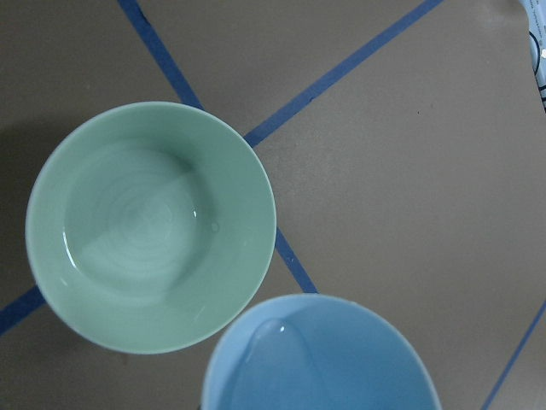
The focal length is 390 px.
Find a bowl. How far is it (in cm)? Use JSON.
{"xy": [152, 227], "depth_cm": 22.6}
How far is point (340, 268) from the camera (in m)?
0.31
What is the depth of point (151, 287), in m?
0.23
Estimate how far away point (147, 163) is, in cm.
22.3
